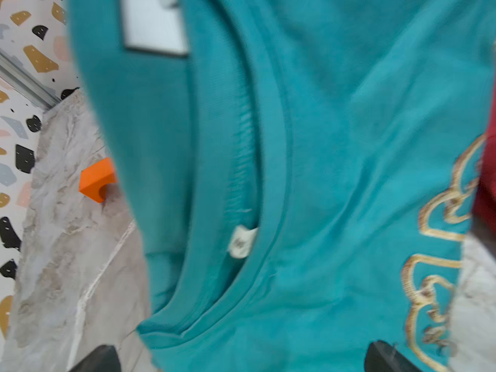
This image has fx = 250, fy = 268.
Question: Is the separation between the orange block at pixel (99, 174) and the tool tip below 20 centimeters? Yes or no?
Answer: no

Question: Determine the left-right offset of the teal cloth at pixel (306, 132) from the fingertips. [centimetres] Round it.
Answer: right 3 centimeters

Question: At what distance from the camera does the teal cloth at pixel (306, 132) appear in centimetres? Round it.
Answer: 12 centimeters

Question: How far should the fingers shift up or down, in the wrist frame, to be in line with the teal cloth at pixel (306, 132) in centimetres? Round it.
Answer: up 6 centimeters

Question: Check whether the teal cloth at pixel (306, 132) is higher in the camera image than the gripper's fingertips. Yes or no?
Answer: yes

